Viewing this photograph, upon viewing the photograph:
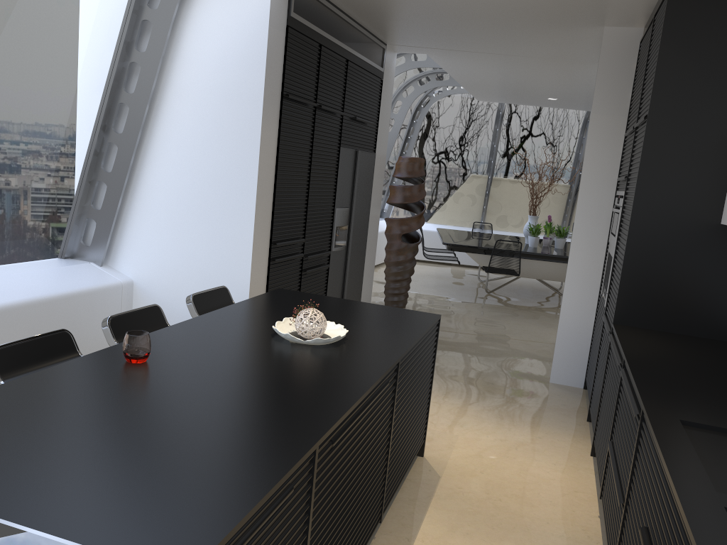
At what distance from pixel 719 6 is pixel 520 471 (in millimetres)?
2809

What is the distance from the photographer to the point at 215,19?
426 centimetres

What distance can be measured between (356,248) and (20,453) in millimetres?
5019

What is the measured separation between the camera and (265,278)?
15.2 ft

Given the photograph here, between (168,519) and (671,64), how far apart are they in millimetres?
3515

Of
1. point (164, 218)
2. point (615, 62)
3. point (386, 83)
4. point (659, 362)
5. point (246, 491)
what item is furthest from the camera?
point (386, 83)

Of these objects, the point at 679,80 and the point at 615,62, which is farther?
the point at 615,62

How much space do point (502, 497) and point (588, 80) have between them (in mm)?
5592

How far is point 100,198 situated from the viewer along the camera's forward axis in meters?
4.74

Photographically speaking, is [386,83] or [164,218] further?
[386,83]

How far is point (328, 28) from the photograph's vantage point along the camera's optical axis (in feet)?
19.6

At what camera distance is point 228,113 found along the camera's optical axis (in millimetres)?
4312

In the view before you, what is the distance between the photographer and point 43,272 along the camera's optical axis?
14.0ft

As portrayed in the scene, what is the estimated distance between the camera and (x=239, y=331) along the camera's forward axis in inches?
111

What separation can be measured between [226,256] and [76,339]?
1141 millimetres

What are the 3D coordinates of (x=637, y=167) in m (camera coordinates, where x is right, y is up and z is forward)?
(1.67, 0.64, 3.83)

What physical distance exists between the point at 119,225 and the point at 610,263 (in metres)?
3.63

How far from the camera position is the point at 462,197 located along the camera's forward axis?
473 inches

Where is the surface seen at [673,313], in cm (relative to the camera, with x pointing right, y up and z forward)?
(182, -24, 369)

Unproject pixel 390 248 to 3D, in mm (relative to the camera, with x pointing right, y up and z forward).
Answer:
(328, 294, 7546)

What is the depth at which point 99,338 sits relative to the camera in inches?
176

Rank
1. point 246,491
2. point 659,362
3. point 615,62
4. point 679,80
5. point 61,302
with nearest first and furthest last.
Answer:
point 246,491 → point 659,362 → point 679,80 → point 61,302 → point 615,62
